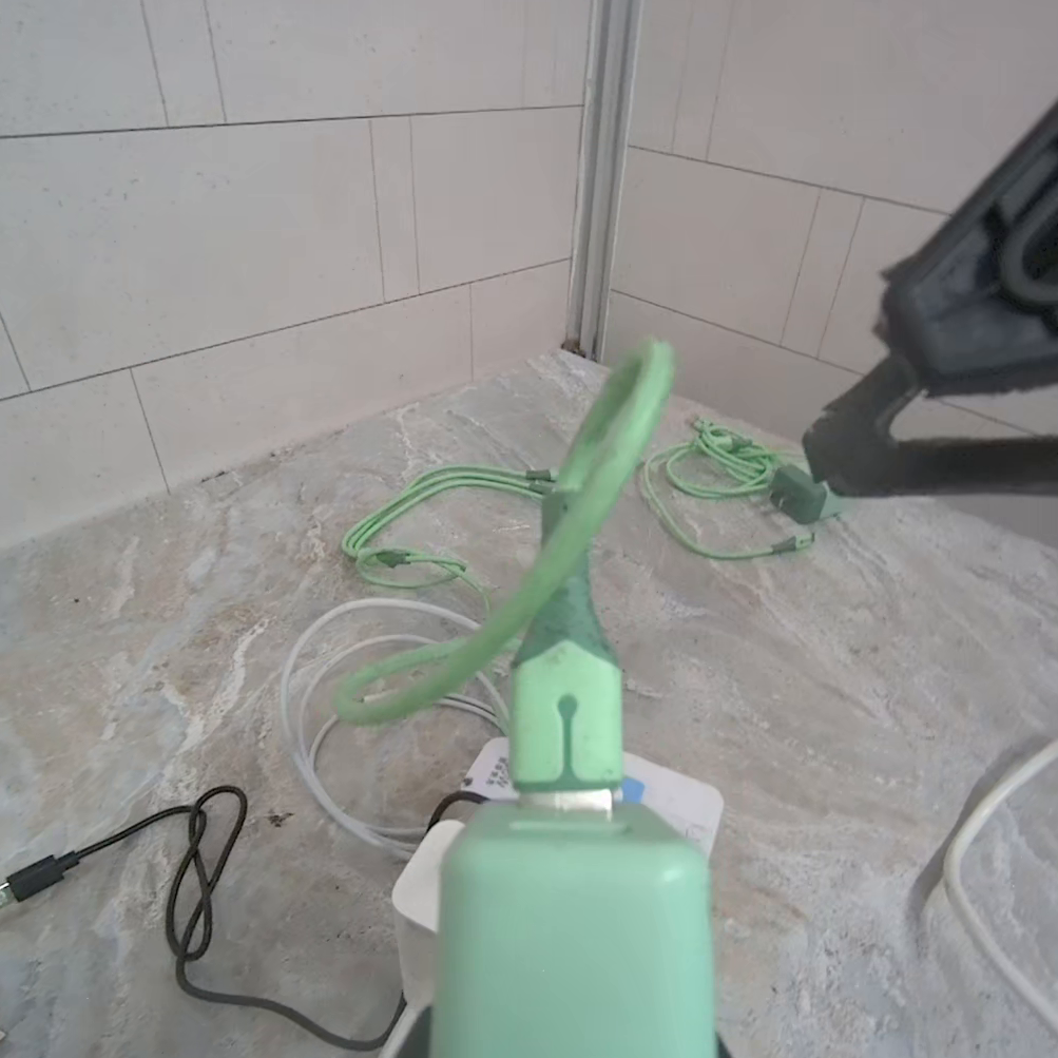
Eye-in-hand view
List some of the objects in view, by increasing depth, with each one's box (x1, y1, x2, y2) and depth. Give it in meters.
white power cord: [277, 598, 507, 860], 0.308 m
green USB cable: [342, 465, 555, 613], 0.455 m
green USB cable: [640, 417, 814, 561], 0.557 m

